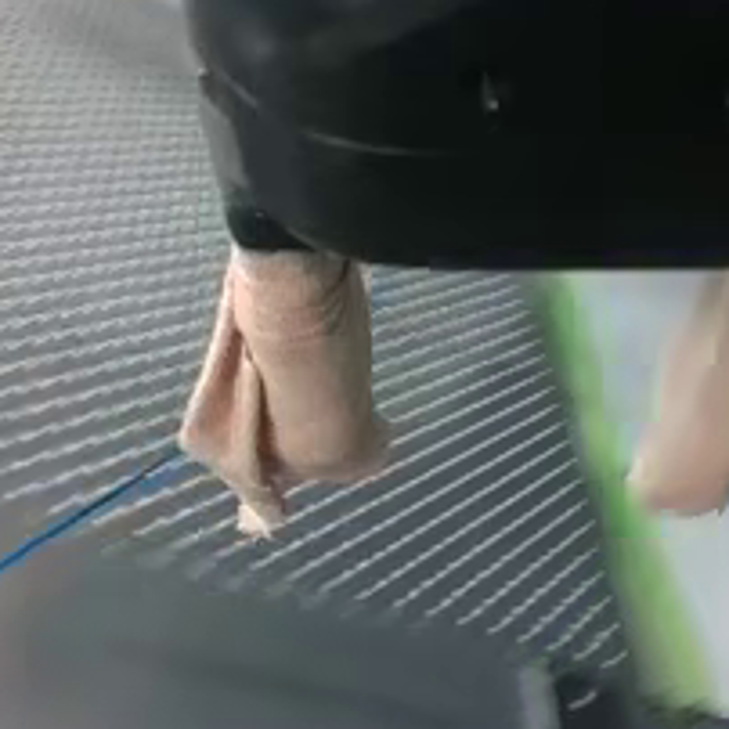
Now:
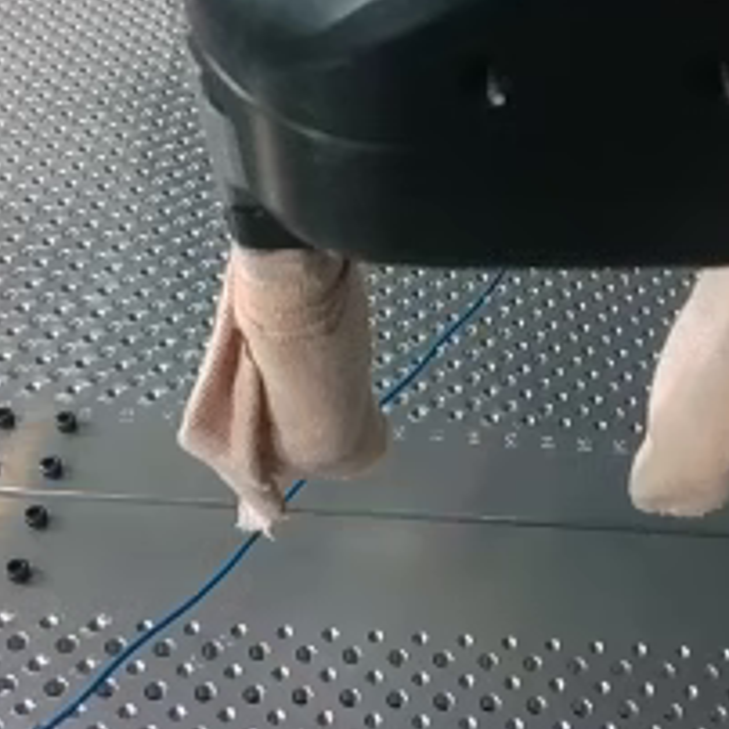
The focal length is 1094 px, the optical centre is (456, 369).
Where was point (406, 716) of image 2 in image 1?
out of view
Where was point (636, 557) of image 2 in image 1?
[309, 724]
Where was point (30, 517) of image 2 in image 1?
out of view
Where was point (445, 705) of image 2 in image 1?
out of view
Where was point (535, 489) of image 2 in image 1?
[213, 627]
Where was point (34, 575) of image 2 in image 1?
out of view
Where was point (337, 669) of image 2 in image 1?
out of view
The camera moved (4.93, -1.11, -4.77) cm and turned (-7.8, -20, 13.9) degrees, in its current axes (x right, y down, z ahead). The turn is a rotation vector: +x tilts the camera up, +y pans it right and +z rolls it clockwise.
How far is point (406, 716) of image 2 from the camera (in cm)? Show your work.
In image 1: out of view, so can't triangulate
Depth by eye ≈ 46.0 cm
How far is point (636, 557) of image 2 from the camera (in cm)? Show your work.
In image 1: (309, 724)
Lens distortion: small
Without the rotation = (309, 724) rotated by (7.8, 20, -13.9) degrees = (763, 551)
Disparity in x = 763 - 636 = 127 px
Pixels from centre = 763 - 456 = 307 px
Depth = (focal length × move right - pixels from centre × move ahead) / disparity = (1094 × 4.93 - 307 × (-4.77)) / 127 = (5393.42 - (-1464.39)) / 127 = 6857.81 / 127 = 54.0 cm
